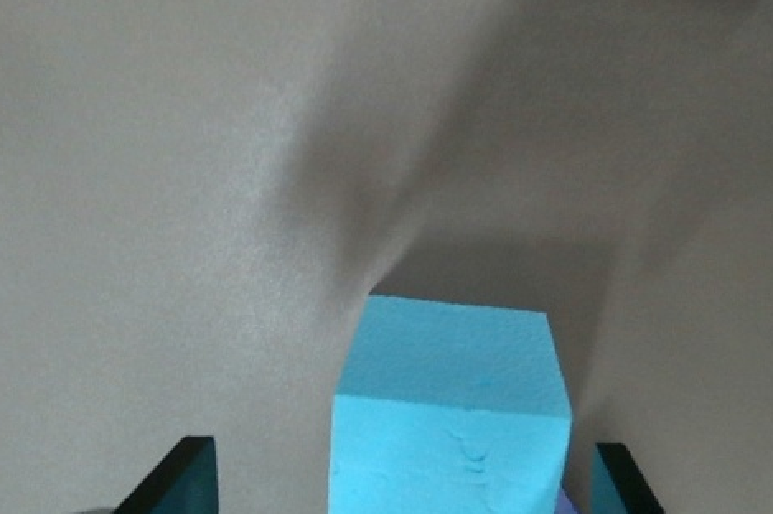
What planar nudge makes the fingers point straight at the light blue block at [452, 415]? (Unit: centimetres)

right 1.2 centimetres; up 2.0 centimetres

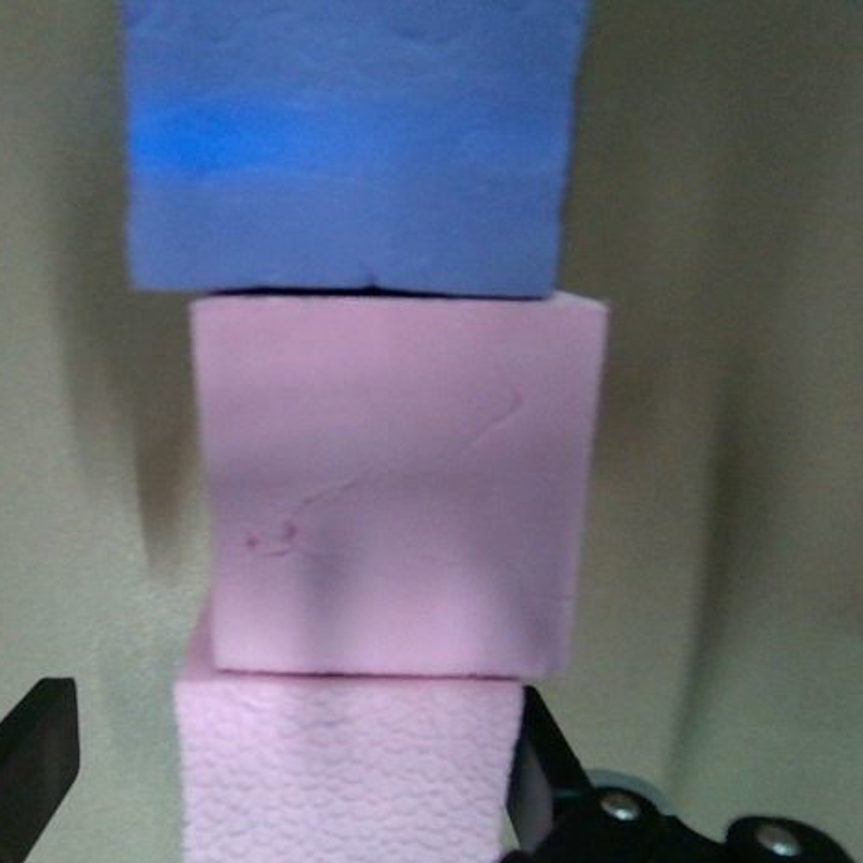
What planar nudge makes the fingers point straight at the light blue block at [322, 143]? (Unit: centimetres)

right 0.9 centimetres; up 10.9 centimetres

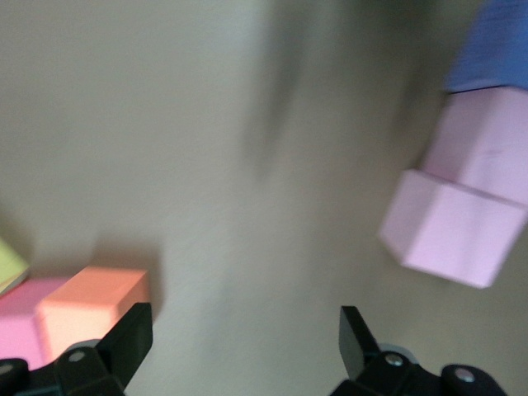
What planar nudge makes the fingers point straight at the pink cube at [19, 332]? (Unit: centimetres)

left 18.2 centimetres; down 4.6 centimetres

